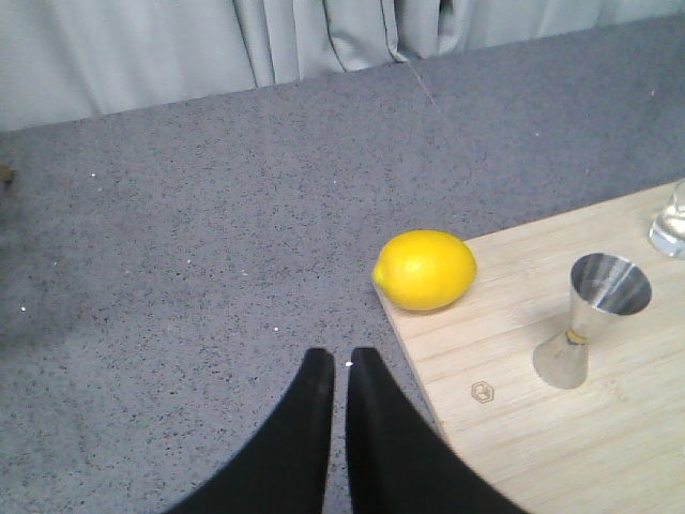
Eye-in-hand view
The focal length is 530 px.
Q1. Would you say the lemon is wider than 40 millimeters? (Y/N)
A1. Y

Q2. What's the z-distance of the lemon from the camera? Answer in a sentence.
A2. Along the camera's viewing axis, the lemon is 405 millimeters out.

